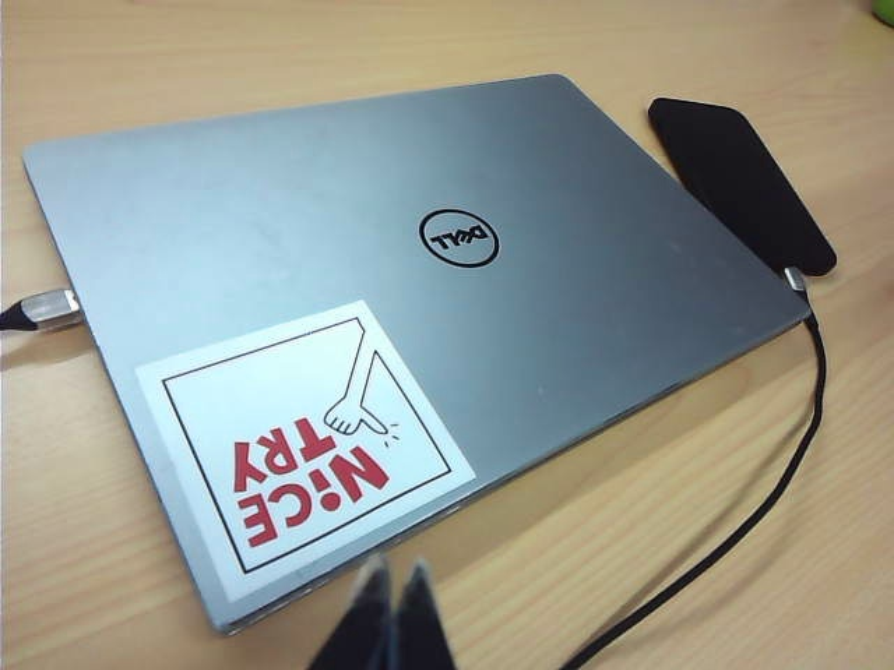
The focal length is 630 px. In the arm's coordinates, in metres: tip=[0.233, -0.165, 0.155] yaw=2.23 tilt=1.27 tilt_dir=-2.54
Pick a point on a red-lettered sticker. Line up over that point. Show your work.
Red-lettered sticker: pixel (301, 434)
Going straight down, the gripper lands: below the picture
Gap right in the picture: about -0.029 m
Gap up in the picture: about 0.091 m
Picture right, in the arm's axes = (cos(yaw), sin(yaw)) = (cos(2.23), sin(2.23)) = (-0.612, 0.790)
Picture up, in the arm's axes = (-sin(yaw), cos(yaw)) = (-0.790, -0.612)
Move = gap right * picture right + gap up * picture up = -0.029 * (-0.612, 0.790) + 0.091 * (-0.790, -0.612) = (-0.054, -0.079) m
Target = tip + move = (0.233, -0.165) + (-0.054, -0.079) = (0.179, -0.244) m
Distance to move = sqrt((-0.054)^2 + (-0.079)^2) = 0.096 m
Lined up before the move (within 0.02 m)? 0.096 >= 0.02, so no
